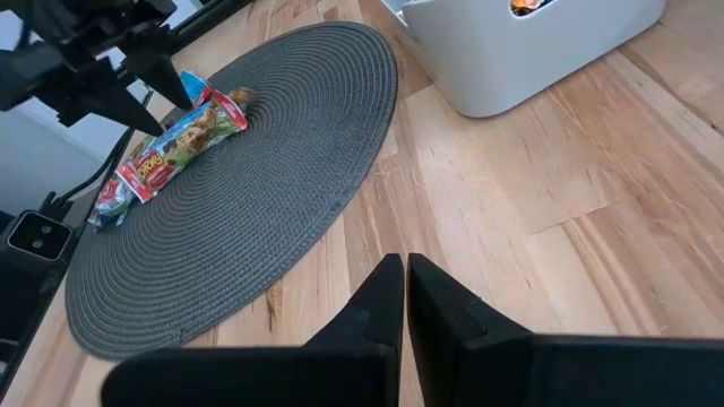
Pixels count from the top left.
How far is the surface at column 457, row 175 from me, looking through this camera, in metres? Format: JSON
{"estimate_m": 0.20}
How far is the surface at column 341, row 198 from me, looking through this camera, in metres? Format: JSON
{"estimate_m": 0.24}
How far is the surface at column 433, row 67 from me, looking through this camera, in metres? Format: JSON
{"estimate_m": 0.22}
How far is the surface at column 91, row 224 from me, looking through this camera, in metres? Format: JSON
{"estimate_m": 0.40}
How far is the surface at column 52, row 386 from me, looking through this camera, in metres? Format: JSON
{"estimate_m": 0.27}
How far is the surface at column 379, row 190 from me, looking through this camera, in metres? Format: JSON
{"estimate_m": 0.22}
